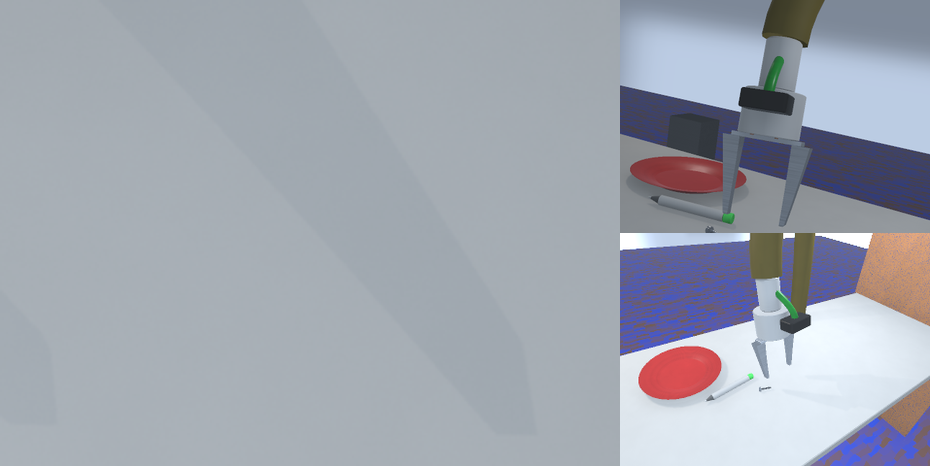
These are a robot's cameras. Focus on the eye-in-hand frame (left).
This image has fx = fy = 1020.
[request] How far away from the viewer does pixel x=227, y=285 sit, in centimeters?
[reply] 19.2 cm.
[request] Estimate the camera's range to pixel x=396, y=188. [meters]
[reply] 0.191 m.
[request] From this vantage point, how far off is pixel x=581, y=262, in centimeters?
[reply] 18.5 cm.
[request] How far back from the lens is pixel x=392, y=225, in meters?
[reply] 0.190 m.
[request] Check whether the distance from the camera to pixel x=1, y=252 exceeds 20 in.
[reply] No.
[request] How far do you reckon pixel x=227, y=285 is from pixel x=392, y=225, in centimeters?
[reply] 3.3 cm.
